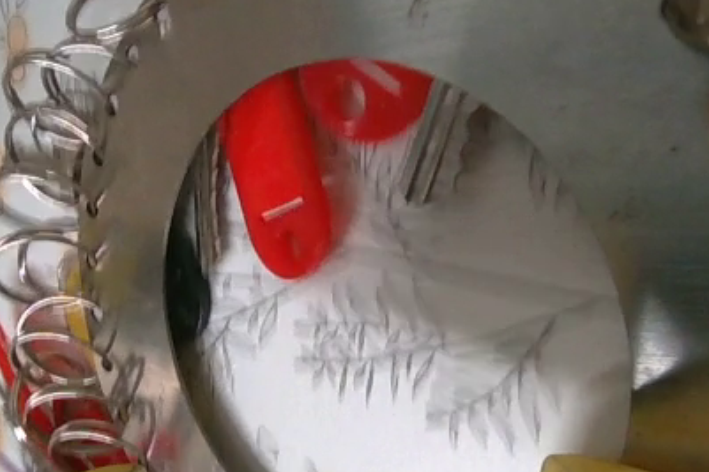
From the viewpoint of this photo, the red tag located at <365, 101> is 4 in away.
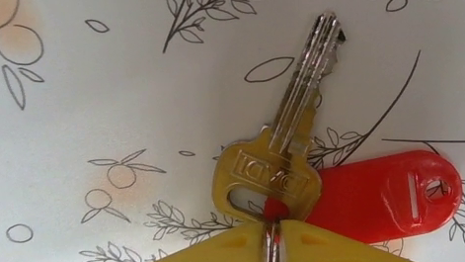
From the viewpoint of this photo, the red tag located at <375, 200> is 4 in away.
